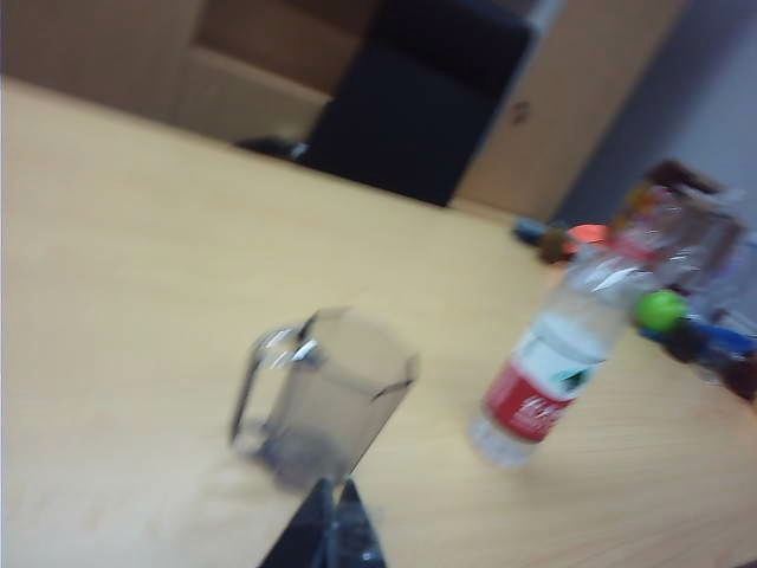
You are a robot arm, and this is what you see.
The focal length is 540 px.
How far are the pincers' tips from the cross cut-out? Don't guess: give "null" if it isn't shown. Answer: null
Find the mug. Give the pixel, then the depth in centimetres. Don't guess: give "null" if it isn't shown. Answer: column 325, row 397, 33 centimeters
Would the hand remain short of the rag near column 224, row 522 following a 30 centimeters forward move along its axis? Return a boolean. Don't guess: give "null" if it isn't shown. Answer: null
